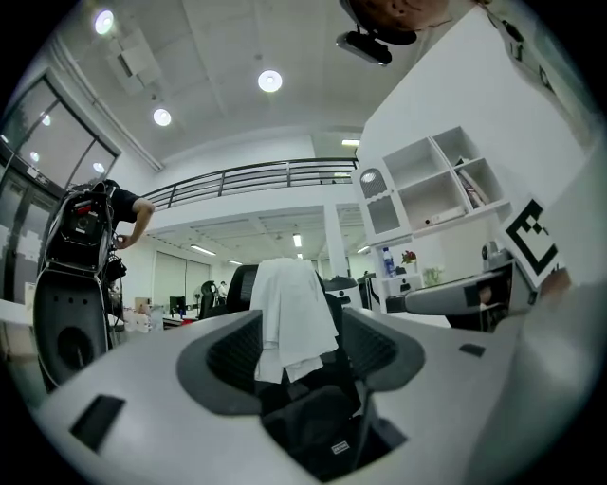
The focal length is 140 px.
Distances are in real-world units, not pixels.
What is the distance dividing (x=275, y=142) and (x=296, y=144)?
1.815 ft

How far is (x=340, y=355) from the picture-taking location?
0.465 meters

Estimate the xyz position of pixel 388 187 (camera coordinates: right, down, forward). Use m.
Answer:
(0.583, -0.400, 0.907)

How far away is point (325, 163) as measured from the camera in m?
3.083

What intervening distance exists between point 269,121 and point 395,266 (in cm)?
413.2

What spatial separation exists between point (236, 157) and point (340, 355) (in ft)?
13.057

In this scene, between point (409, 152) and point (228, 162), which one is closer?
point (409, 152)

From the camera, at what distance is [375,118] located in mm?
1830

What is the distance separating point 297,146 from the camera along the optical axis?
3.221 m

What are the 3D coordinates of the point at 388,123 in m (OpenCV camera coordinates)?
(1.187, -1.746, 1.551)

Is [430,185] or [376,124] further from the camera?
[376,124]

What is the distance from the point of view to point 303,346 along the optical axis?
1.207 feet

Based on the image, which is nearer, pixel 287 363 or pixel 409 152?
pixel 287 363

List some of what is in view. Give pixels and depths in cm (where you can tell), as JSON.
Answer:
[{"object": "white garment", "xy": [294, 318], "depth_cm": 40.0}, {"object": "bag", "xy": [318, 427]}]

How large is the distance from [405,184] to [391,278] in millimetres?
827

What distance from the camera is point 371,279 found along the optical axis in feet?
5.546

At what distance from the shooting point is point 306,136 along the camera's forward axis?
3.394 m

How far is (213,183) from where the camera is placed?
8.789 feet
